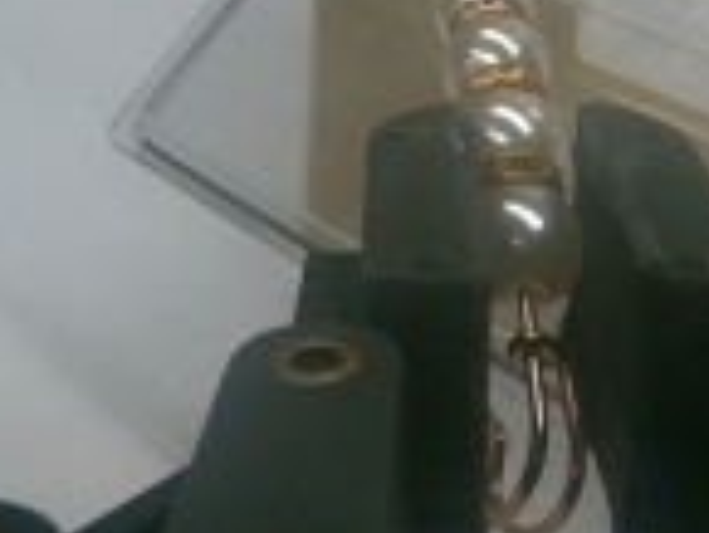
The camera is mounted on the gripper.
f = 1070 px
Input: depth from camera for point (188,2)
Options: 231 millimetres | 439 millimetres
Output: 439 millimetres
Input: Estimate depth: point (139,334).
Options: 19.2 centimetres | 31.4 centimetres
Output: 31.4 centimetres
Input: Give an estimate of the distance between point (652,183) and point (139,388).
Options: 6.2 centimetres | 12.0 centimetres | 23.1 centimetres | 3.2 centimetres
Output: 23.1 centimetres
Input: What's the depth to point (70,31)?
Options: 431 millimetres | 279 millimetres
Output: 431 millimetres
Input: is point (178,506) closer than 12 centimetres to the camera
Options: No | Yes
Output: Yes
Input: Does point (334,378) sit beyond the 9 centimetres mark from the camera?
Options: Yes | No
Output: No
